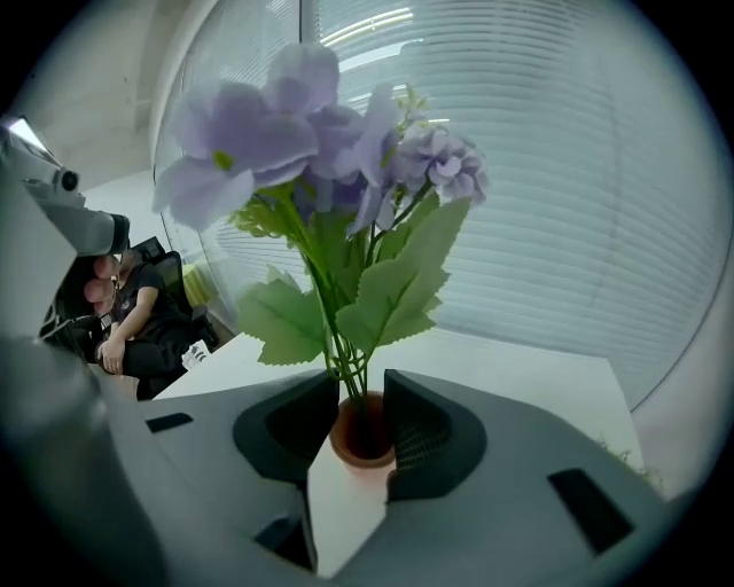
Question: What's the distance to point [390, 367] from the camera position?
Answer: About 279mm from the camera.

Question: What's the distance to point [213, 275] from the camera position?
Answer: About 984mm from the camera.

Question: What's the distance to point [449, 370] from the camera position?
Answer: About 258mm from the camera.

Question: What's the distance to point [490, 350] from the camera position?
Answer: About 277mm from the camera.

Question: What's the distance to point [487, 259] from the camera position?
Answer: About 255mm from the camera.

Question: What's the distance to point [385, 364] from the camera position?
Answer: About 287mm from the camera.

